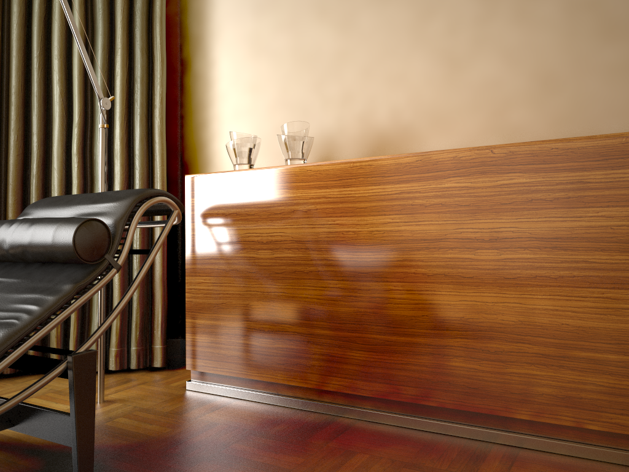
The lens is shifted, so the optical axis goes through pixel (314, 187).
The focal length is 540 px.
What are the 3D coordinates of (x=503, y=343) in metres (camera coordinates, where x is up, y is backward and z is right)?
(-0.47, -1.62, 0.56)

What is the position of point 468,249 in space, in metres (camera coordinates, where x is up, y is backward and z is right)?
(-0.19, -1.69, 0.48)

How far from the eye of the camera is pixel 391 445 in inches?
64.1

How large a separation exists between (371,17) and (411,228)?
3.54 ft

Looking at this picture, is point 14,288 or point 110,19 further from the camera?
point 110,19

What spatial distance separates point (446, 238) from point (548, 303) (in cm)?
35

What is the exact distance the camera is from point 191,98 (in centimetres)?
292

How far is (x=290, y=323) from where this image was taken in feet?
6.57

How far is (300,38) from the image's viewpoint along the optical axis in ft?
8.48

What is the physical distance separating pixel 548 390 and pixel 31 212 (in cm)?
175

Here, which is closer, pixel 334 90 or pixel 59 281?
pixel 59 281

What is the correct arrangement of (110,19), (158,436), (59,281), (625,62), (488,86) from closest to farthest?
(59,281), (158,436), (625,62), (488,86), (110,19)

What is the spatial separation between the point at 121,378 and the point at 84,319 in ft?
1.17

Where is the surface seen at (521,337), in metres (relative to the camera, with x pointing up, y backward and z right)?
(-0.44, -1.60, 0.61)

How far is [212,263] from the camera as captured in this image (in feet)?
7.25

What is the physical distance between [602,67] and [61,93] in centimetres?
236

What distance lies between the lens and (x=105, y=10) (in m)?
2.70

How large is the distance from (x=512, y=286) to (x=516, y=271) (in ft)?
0.15

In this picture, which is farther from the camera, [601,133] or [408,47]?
[408,47]

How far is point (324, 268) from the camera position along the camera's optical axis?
1945 mm

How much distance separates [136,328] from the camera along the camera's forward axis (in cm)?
256

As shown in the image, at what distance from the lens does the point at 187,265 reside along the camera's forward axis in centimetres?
228

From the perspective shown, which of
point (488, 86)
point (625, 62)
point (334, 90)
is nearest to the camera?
point (625, 62)
